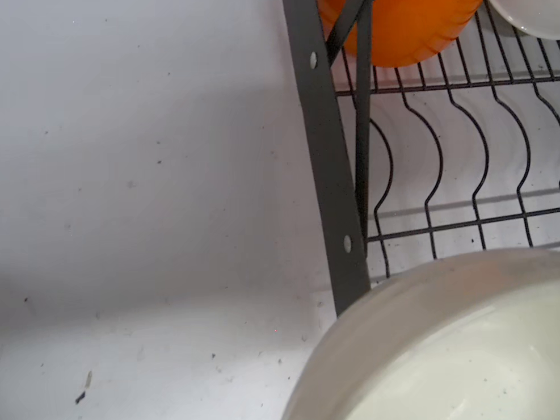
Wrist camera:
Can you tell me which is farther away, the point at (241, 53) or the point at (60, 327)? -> point at (241, 53)
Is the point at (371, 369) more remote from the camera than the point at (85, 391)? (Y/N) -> N.
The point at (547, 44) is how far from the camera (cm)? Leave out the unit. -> 30.3
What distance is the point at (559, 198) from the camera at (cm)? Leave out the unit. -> 28.1
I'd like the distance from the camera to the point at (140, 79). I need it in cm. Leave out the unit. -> 25.2
